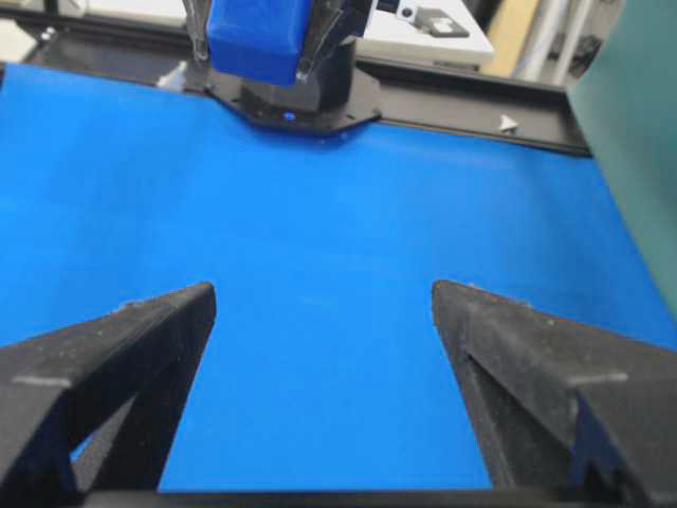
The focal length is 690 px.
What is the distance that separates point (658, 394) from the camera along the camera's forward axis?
8.1 cm

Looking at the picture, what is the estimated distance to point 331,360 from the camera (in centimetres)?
50.1

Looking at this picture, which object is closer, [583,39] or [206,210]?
[206,210]

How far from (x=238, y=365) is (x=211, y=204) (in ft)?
0.622

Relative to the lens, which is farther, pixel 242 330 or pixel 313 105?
pixel 313 105

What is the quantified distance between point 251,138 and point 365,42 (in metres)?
0.455

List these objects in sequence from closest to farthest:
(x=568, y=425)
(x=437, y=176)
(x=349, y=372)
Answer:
(x=568, y=425) → (x=349, y=372) → (x=437, y=176)

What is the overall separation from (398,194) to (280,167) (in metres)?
0.119

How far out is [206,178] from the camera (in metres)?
0.647

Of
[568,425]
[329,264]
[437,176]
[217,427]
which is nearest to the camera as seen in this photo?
[568,425]

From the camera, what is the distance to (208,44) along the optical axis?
284 millimetres

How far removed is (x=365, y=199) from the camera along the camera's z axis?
66.5cm

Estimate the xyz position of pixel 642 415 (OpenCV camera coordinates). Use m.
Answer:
(0.035, 0.017, 0.078)

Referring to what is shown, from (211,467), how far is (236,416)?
0.134 feet

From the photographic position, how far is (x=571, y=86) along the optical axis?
2.999ft

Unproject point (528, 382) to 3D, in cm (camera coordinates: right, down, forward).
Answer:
(2.8, 1.7, 9.9)

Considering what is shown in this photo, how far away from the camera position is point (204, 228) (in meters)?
0.589

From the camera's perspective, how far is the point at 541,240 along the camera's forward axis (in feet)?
2.176

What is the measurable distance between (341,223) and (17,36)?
19.32 inches

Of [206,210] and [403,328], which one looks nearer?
[403,328]

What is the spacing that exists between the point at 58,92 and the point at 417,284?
42.3cm

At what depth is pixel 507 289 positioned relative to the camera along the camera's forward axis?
59.9 cm

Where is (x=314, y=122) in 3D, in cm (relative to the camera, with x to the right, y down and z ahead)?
(-2.0, -15.1, 73.1)
